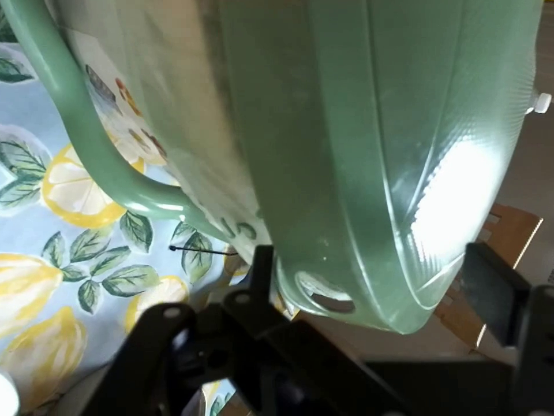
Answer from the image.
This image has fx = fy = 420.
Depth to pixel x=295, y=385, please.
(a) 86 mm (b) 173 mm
(a)
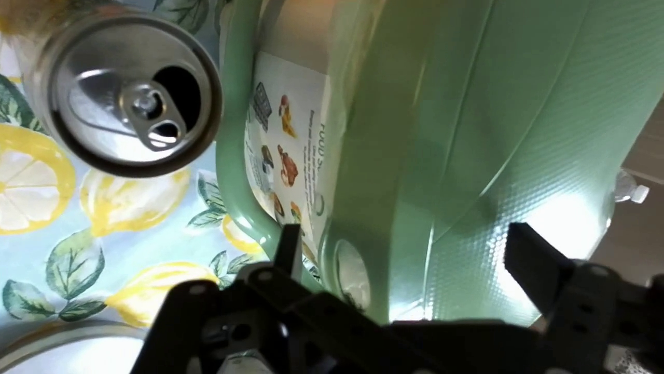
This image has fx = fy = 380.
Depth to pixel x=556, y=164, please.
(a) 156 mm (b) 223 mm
(a)
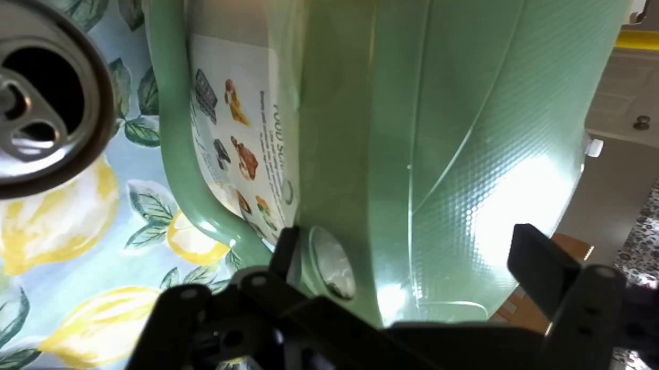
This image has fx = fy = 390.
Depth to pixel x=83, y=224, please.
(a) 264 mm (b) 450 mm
(a)
